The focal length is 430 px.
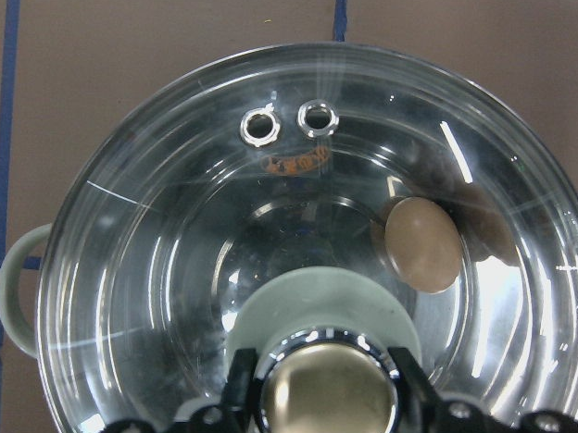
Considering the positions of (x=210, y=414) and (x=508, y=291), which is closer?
(x=210, y=414)

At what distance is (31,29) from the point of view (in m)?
0.32

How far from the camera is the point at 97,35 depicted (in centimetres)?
31.6

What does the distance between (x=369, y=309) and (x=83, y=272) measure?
0.415 feet

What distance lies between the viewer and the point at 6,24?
0.32m

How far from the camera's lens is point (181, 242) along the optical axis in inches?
10.08

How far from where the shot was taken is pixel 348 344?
133mm

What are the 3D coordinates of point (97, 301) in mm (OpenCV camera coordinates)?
(-89, 39, 199)

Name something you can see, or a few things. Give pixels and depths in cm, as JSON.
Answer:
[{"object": "egg", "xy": [422, 244], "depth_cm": 24.2}]

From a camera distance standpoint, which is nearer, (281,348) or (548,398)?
(281,348)

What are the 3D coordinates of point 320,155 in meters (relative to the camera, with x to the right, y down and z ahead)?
(0.018, -0.035, 0.246)

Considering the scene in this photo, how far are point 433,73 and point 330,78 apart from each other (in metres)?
0.05

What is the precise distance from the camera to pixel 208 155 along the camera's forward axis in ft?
0.72

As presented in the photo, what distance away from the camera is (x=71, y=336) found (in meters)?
0.19

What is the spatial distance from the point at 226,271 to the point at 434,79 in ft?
0.57

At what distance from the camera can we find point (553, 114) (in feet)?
1.04

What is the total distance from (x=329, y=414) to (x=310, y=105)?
140 mm
